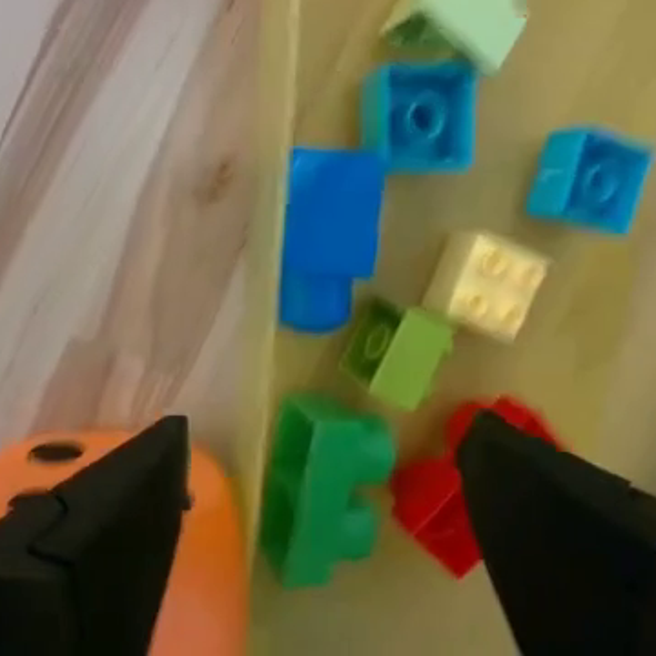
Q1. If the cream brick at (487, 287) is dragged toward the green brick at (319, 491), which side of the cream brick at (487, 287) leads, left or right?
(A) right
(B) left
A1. (B)

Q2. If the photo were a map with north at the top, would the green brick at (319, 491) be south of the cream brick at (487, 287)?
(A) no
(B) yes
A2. (B)

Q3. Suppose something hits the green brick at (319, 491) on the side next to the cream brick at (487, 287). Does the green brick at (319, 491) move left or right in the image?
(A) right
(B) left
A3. (B)

